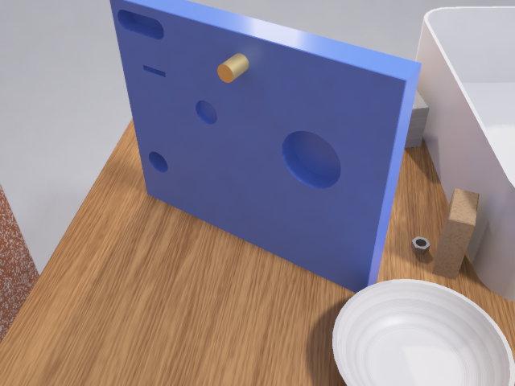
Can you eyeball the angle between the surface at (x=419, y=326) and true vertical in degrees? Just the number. 67
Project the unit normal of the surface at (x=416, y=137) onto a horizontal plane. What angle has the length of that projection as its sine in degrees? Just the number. 90
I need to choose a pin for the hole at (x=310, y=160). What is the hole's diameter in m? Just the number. 0.04
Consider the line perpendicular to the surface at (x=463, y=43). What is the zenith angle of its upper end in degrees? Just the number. 90
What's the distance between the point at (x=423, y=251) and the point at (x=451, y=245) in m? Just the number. 0.04
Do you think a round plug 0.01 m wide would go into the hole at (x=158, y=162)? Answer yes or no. Yes
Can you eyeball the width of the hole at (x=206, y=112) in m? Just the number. 0.02
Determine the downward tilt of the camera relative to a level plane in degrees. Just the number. 41
